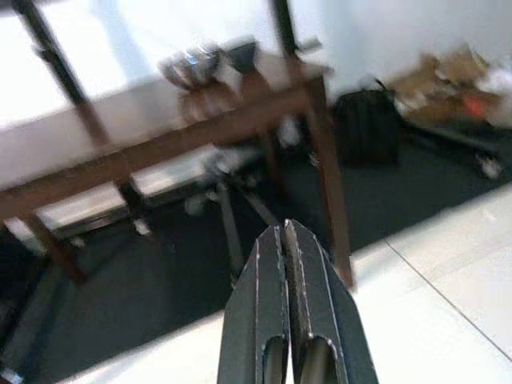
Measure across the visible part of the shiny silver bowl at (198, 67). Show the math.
Real span: about 13.8 cm
Edge pixels: (165, 76), (218, 63)
Span in the image = sqrt((218 - 165)^2 + (76 - 63)^2) = 55 px
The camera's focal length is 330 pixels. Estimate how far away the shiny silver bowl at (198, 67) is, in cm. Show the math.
Depth = focal length * real span / span in the image = 330 * 13.8 / 55 = 82.8 cm
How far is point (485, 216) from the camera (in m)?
1.044
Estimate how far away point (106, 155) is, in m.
0.585
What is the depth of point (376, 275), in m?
0.988
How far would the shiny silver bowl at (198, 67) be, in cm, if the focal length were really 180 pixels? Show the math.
Depth = focal length * real span / span in the image = 180 * 13.8 / 55 = 45.2 cm
